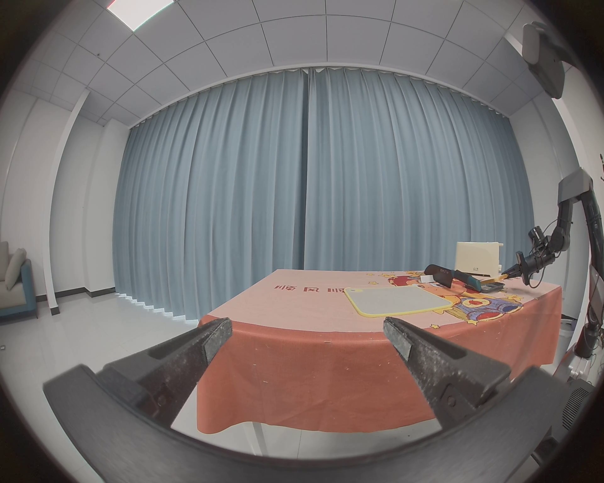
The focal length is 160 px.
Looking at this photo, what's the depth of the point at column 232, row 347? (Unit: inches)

Along the camera's viewing axis, the point at column 232, row 347 is 9.5 in out.

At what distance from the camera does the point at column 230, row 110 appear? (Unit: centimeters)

From the viewpoint of this photo, the point at column 230, row 110 is 139.4 cm away.

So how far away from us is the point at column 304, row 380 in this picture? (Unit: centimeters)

Relative to the camera, the point at column 304, row 380 sits at a depth of 22.3 cm.

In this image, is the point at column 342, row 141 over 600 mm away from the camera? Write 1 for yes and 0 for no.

1

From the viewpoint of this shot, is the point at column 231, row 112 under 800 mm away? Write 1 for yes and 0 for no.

0

